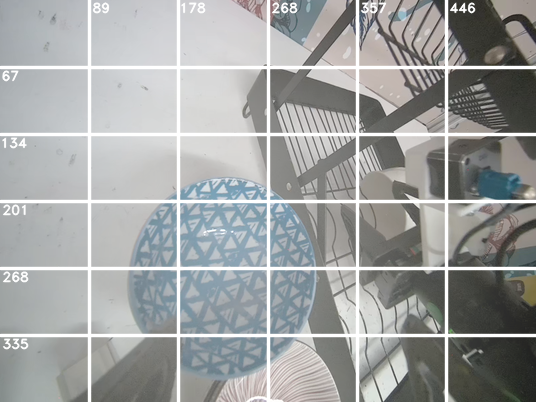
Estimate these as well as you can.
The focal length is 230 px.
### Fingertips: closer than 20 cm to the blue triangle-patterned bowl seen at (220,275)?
Yes

